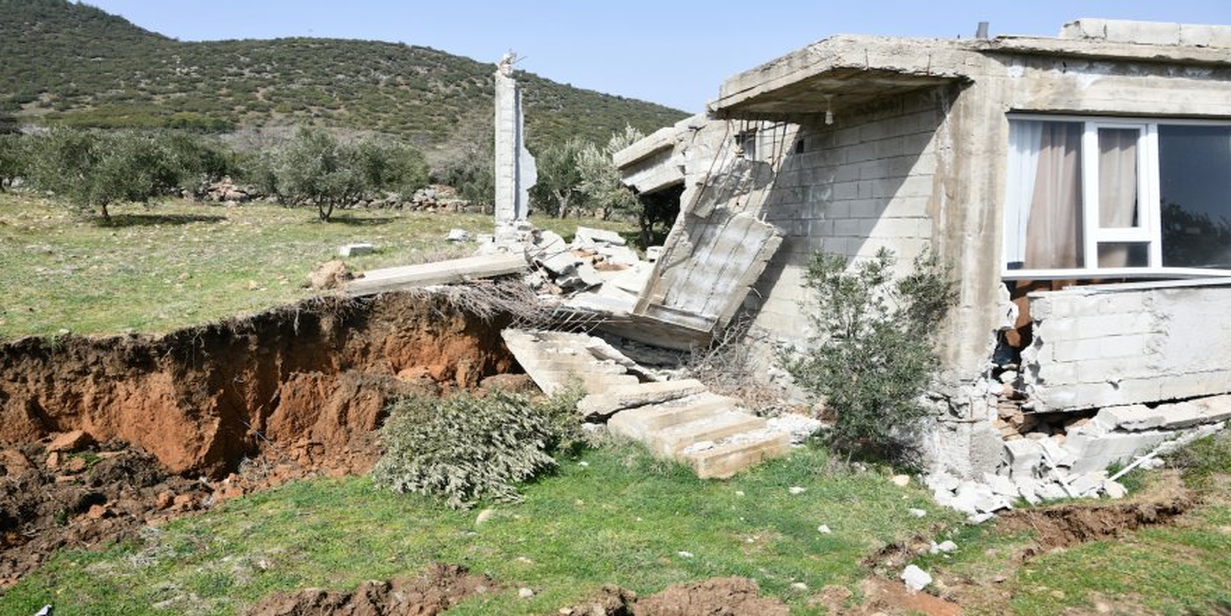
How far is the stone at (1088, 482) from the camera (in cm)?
706.8
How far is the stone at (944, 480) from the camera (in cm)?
724.2
